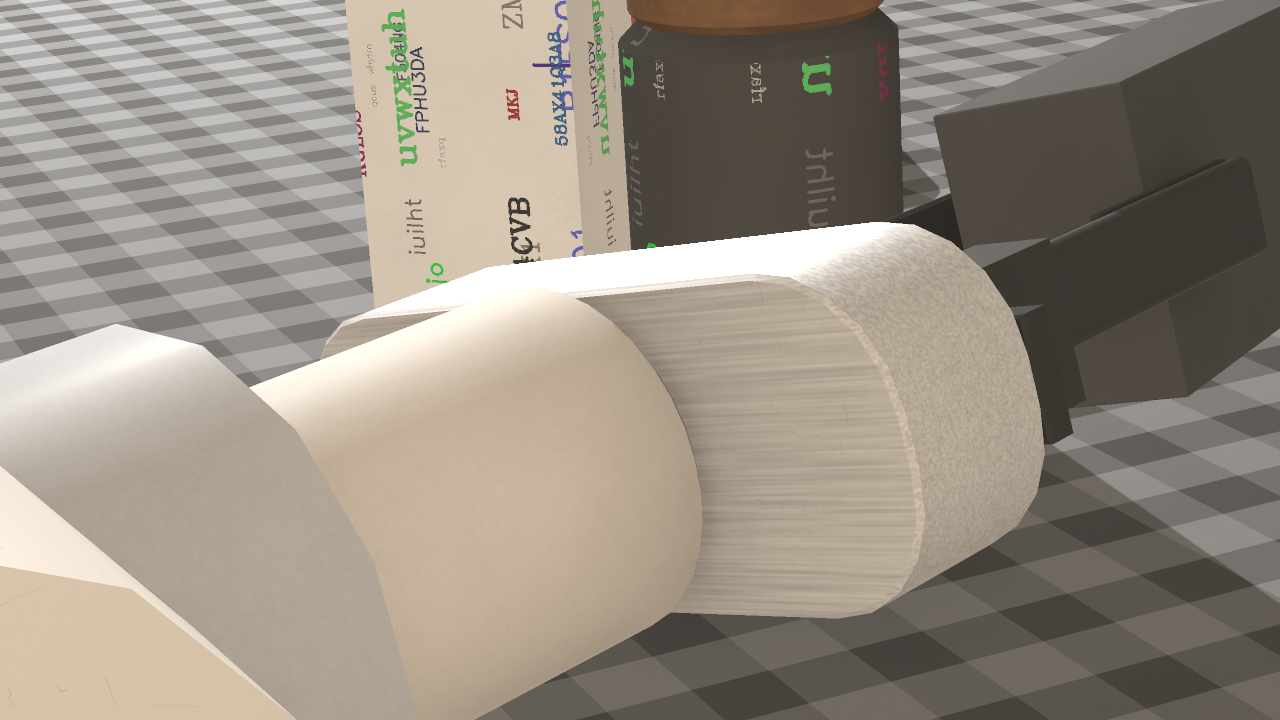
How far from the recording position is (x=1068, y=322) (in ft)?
1.29

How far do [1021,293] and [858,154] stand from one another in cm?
14.3

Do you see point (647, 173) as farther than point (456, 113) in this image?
No

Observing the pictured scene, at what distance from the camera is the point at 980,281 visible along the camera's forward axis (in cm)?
35.4

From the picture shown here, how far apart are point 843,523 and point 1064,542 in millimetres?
241

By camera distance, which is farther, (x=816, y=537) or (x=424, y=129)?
(x=424, y=129)

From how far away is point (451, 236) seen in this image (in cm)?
62.2

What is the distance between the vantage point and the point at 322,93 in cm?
110.2

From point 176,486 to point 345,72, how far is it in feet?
2.83

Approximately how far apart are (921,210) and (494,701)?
173 millimetres

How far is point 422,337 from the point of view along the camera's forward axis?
1.172 ft

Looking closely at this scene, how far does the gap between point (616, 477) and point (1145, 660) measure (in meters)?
0.20

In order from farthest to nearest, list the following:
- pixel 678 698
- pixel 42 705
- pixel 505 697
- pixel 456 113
pixel 456 113 → pixel 678 698 → pixel 505 697 → pixel 42 705

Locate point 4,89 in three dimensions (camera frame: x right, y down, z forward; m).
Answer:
(-0.291, -0.124, 1.153)

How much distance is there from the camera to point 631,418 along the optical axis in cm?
35.7

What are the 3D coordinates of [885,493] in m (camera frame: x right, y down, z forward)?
(0.033, 0.018, 0.342)

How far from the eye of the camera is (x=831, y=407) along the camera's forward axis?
0.34 meters

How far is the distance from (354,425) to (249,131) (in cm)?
72.3

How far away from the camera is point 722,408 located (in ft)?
1.18

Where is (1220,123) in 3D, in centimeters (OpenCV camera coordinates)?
(10.8, -4.4, 46.9)

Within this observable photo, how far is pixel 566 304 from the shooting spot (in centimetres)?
36.8

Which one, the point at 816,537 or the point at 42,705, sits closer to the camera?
the point at 42,705

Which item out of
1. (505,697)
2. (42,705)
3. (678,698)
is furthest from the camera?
(678,698)
